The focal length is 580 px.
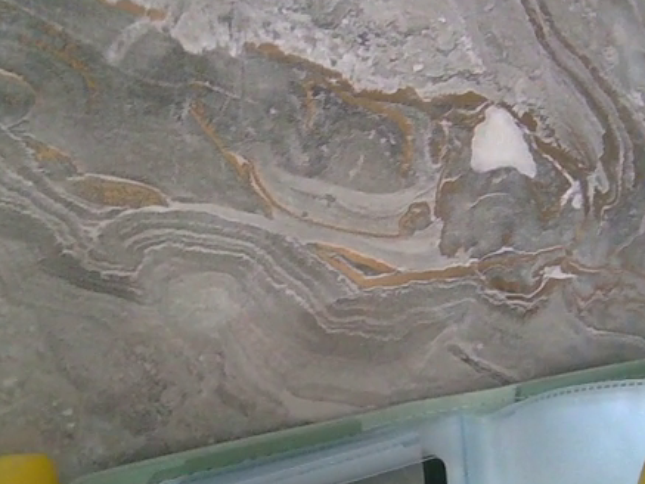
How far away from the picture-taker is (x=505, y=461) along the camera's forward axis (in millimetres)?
132

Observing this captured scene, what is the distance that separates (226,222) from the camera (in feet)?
0.383

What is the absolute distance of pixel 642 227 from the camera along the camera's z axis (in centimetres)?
16.9

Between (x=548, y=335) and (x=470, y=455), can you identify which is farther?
(x=548, y=335)

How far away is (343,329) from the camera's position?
0.125m

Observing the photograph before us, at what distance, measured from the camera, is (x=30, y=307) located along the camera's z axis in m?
0.101

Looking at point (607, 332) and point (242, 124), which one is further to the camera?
point (607, 332)

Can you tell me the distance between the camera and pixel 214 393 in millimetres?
112

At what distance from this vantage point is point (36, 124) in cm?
10.4

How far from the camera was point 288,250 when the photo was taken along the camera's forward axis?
12.2cm

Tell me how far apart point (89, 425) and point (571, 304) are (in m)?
0.122

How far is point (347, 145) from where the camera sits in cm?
13.0

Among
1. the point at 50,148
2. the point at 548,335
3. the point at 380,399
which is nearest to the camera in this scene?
the point at 50,148

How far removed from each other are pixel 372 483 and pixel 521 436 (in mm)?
43

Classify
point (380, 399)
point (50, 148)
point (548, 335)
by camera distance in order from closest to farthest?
point (50, 148) → point (380, 399) → point (548, 335)

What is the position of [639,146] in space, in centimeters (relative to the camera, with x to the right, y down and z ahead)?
(9.5, -2.9, 17.2)

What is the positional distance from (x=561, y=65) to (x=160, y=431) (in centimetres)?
13.9

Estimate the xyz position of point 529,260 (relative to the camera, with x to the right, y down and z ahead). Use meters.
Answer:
(0.054, 0.005, 0.149)

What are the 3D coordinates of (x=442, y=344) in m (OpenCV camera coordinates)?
(0.028, 0.024, 0.135)

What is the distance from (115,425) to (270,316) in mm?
35

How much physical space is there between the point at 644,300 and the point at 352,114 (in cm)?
10.5

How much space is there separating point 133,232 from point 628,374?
13.9 cm

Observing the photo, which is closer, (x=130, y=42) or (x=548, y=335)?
(x=130, y=42)
